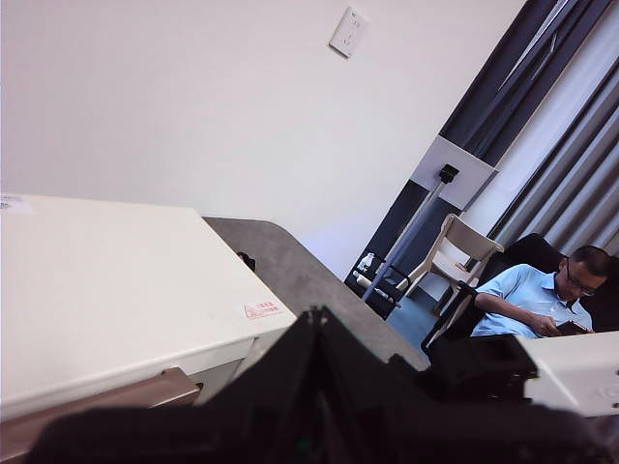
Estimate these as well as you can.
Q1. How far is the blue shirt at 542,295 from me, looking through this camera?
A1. 2.051 m.

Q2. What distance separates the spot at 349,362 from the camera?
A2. 0.094 m.

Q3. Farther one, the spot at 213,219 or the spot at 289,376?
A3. The spot at 213,219.

